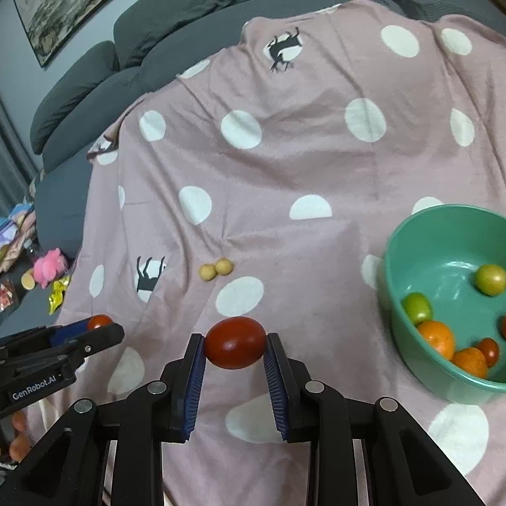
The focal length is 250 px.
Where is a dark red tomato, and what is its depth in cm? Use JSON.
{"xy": [234, 342], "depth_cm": 11.1}
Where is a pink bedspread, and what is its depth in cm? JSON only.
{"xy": [284, 156], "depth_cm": 35.8}
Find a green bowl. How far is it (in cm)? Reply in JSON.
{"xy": [435, 253], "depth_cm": 21.4}
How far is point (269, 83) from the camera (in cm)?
30.5
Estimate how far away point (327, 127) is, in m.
0.315
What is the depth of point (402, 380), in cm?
16.3
